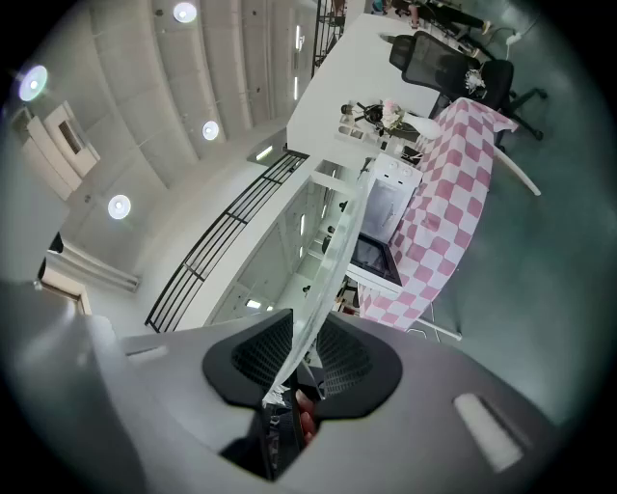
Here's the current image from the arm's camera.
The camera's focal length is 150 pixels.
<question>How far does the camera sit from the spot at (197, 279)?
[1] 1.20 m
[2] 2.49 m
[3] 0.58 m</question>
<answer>[2]</answer>
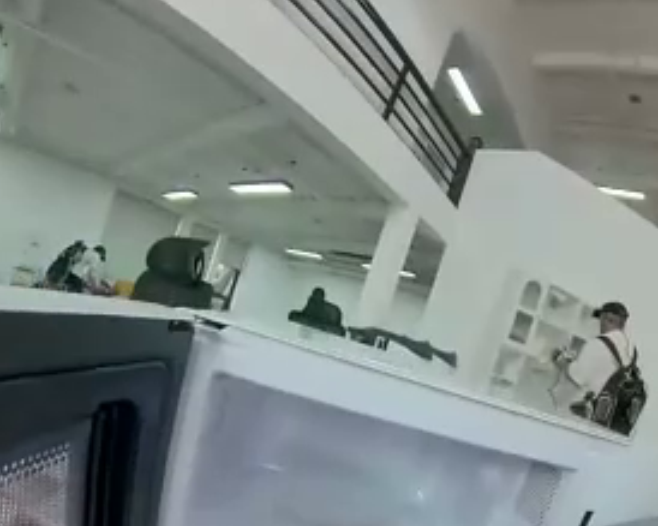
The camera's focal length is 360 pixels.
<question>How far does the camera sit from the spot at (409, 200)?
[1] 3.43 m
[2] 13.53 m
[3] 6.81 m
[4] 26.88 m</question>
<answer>[1]</answer>
